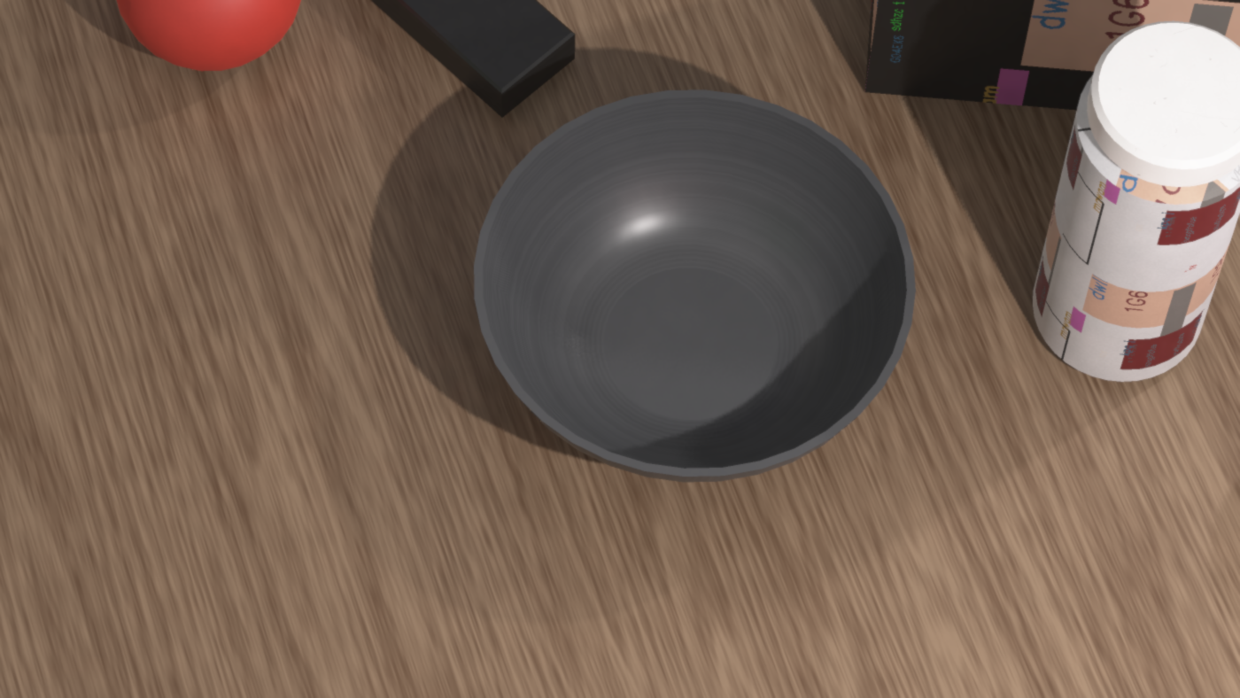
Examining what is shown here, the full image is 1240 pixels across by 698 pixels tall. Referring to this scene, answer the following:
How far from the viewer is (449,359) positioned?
1.29m

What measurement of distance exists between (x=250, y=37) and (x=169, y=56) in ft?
0.10

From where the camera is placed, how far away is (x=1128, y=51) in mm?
1177

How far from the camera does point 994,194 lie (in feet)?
4.34

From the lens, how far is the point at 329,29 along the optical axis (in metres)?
1.35

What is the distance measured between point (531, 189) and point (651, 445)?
0.322 feet

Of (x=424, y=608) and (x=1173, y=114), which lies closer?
(x=1173, y=114)

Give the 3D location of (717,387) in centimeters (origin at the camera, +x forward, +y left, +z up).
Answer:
(128.1, -3.4, -1.3)

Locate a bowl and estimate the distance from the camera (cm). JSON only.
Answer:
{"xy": [694, 284], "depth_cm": 129.9}

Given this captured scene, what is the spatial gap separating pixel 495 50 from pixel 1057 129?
0.675 ft

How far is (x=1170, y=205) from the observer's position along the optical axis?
1.18m

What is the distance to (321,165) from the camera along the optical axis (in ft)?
4.34

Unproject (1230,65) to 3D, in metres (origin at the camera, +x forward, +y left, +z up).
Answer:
(1.175, -0.195, 0.090)

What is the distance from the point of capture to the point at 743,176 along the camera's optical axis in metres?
1.30

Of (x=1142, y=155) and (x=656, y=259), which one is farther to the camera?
(x=656, y=259)

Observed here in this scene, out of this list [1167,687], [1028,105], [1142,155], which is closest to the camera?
[1142,155]

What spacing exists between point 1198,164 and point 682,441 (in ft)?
0.70

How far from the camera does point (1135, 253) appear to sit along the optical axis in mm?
1204
